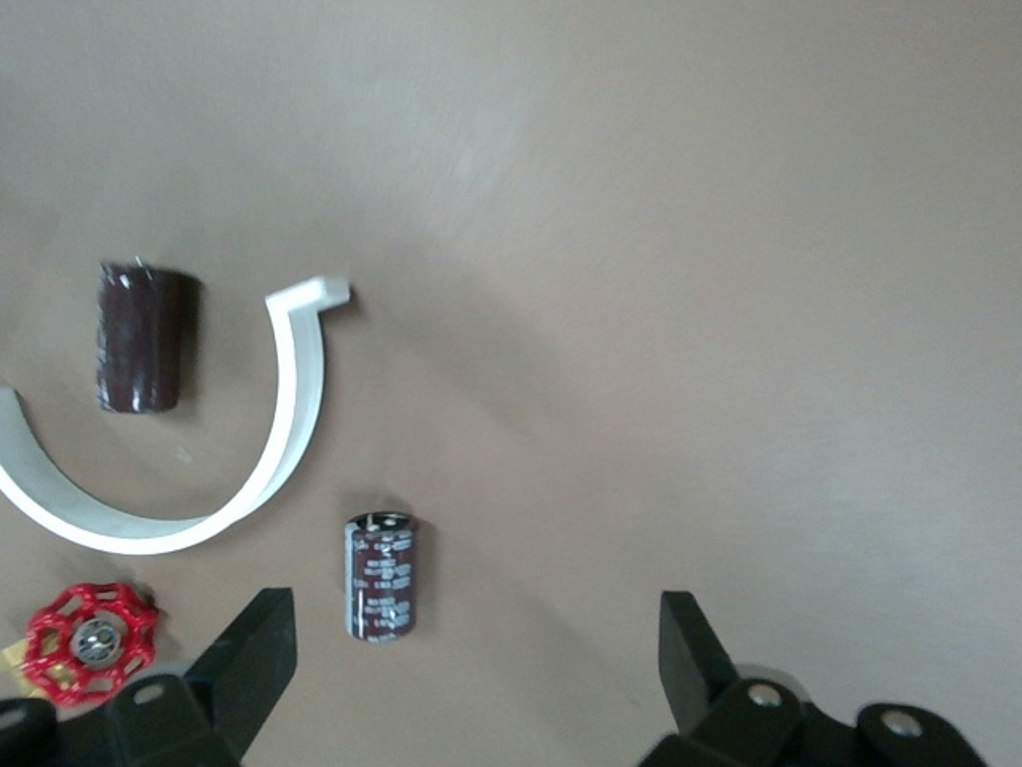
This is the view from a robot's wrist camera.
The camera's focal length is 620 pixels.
the electrolytic capacitor - width	3 centimetres
lens-to-electrolytic capacitor distance	25 centimetres
max dimension of the electrolytic capacitor	5 centimetres
estimated depth of the white curved strip	25 centimetres
